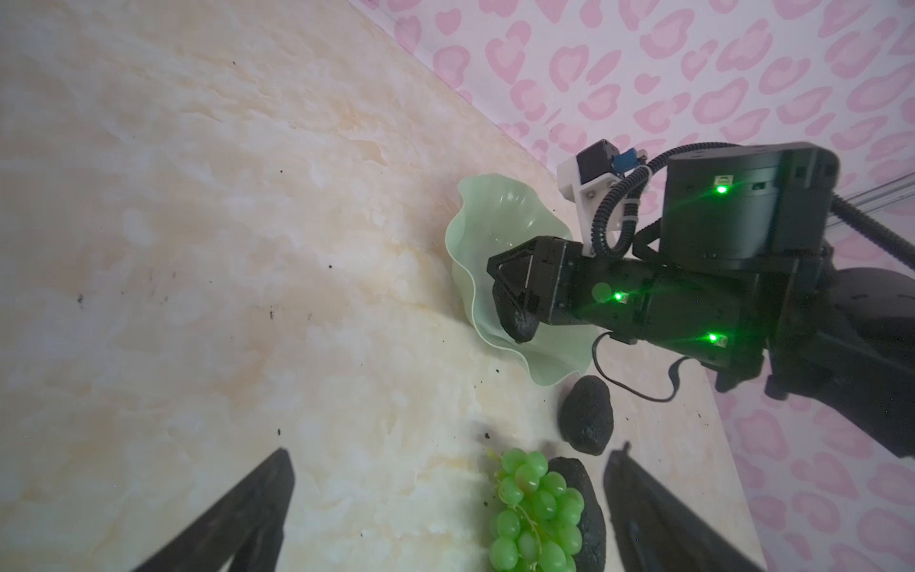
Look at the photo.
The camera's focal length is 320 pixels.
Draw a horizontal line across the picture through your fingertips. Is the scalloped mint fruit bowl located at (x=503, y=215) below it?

No

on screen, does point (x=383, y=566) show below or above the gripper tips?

Below

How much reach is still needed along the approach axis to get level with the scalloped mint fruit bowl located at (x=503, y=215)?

Approximately 33.1 cm

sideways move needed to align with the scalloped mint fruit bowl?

Right: 7.6 cm

